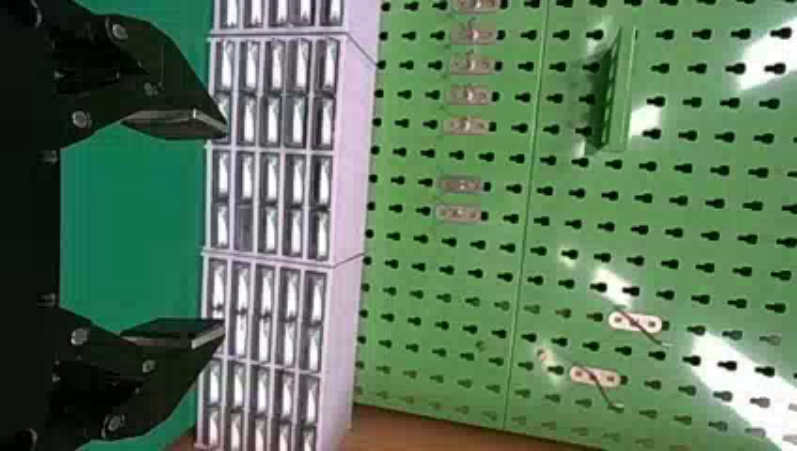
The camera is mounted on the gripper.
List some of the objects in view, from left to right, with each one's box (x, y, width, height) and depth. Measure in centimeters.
white drawer organizer: [197, 0, 183, 451]; 58.3 cm
green metal pegboard: [359, 0, 438, 451]; 65.8 cm
metal pegboard hook: [451, 17, 49, 28]; 67.5 cm

